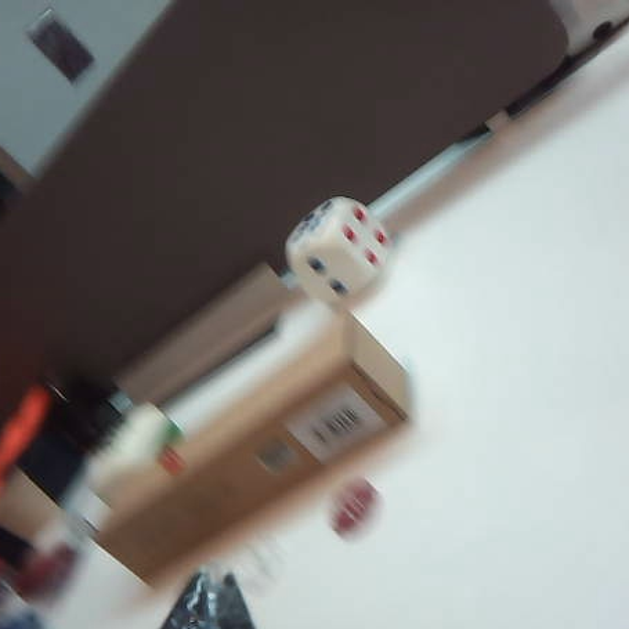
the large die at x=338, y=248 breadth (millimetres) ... 102
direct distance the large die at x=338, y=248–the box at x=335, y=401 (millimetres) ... 236
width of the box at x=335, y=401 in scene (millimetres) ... 79
